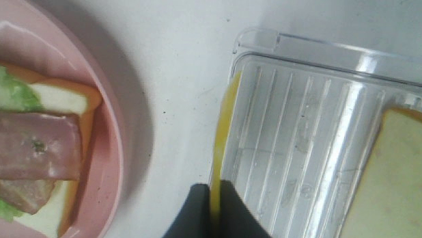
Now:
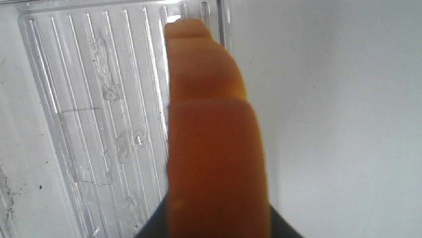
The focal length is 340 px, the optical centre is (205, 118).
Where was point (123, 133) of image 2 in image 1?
[294, 182]
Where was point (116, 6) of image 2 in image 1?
[341, 79]
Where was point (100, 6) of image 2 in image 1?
[326, 75]
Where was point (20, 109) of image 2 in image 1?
[201, 136]
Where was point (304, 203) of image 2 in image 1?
out of view
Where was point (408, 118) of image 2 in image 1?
out of view
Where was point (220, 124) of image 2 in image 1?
out of view
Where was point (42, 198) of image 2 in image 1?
hidden
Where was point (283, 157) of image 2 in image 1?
out of view
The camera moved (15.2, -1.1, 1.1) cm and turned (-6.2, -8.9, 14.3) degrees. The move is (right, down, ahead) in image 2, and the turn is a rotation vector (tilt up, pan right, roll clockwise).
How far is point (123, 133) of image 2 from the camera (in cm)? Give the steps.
In image 1: (294, 182)
Lens distortion: small
Corrected for the turn = (294, 182) rotated by (6.2, 8.9, -14.3) degrees = (361, 116)
Disparity in x = 361 - 123 = 238 px
Pixels from centre = 361 - 205 = 156 px
Depth = (focal length × move right - pixels from centre × move ahead) / disparity = (340 × 15.2 - 156 × 1.1) / 238 = (5168 - 171.6) / 238 = 4996.4 / 238 = 21.0 cm
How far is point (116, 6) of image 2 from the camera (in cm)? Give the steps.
In image 1: (341, 79)
Lens distortion: small
Corrected for the turn = (341, 79) rotated by (6.2, 8.9, -14.3) degrees = (390, -6)
Disparity in x = 390 - 116 = 274 px
Pixels from centre = 390 - 205 = 185 px
Depth = (focal length × move right - pixels from centre × move ahead) / disparity = (340 × 15.2 - 185 × 1.1) / 274 = (5168 - 203.5) / 274 = 4964.5 / 274 = 18.1 cm
